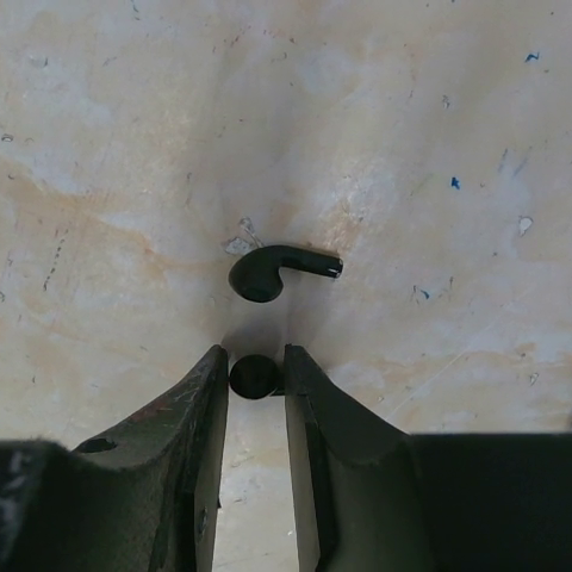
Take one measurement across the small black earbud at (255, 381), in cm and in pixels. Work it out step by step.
Real span ≈ 1.4 cm
Edge pixels: (251, 355), (259, 399)
Apparent span = √((259 - 251)² + (399 - 355)²) = 45 px
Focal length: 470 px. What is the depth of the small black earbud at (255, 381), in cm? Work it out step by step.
Distance from the camera = focal length · real span / apparent span = 470 · 1.4 / 45 = 14.6 cm
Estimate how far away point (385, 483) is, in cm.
4.2
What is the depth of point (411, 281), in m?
0.14
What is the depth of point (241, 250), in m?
0.14
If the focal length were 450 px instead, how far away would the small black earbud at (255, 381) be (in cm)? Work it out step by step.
Distance from the camera = focal length · real span / apparent span = 450 · 1.4 / 45 = 14.0 cm
